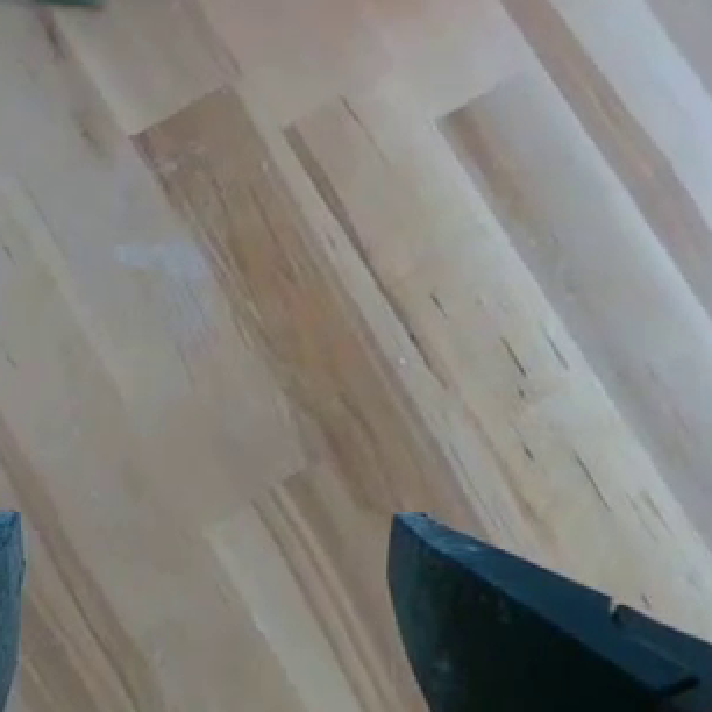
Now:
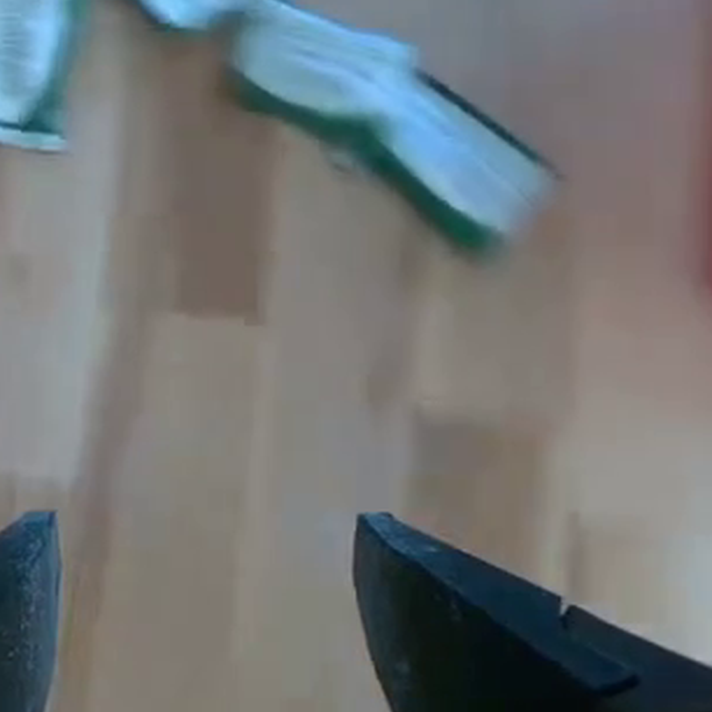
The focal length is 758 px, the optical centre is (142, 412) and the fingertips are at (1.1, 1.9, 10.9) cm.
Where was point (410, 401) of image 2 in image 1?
[123, 134]
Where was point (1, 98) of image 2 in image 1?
out of view
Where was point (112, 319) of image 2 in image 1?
out of view
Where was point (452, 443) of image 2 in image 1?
[169, 140]
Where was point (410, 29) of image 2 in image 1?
out of view
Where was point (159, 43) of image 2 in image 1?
out of view
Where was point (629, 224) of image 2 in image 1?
out of view
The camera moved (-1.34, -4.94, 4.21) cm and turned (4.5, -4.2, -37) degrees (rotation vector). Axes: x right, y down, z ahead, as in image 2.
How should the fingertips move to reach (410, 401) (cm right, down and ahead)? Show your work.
Same point in image 1: (123, 134)
Lens distortion: small
Corrected for the turn = (123, 134) rotated by (-4.5, 4.2, 37) degrees = (325, 254)
Shift in y = 254 - 401 = -147 px
Pixels from centre = 254 - 412 = -158 px
Depth = (focal length × move down - pixels from centre × move ahead) / shift = (758 × (-4.94) - (-158) × 4.21) / (-147) = (-3744.52 - (-665.18)) / (-147) = -3079.34 / (-147) = 20.9 cm
Right of the camera = (x - centre x) × depth / focal length = (410 - 142) × 20.9 / 758 = 7.4 cm
Down from the camera = (y - centre y) × depth / focal length = (401 - 412) × 20.9 / 758 = -0.3 cm
Offset = (right, down, depth) - fingertips = (7.4, -0.3, 20.9) - (1.1, 1.9, 10.9) = (6.3, -2.2, 10.0) cm
Would the fingertips close on that exact spot? no
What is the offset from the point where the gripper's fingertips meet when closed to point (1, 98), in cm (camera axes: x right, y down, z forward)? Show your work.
Same point in image 1: out of view, so can't triangulate
Estimated depth ≈ 20.8 cm
Right of the camera = (x - centre x) × depth / focal length = (1 - 142) × 20.8 / 758 = -3.9 cm
Down from the camera = (y - centre y) × depth / focal length = (98 - 412) × 20.8 / 758 = -8.6 cm
Offset = (right, down, depth) - fingertips = (-3.9, -8.6, 20.8) - (1.1, 1.9, 10.9) = (-5.0, -10.5, 9.9) cm
Would the fingertips close on that exact spot? no
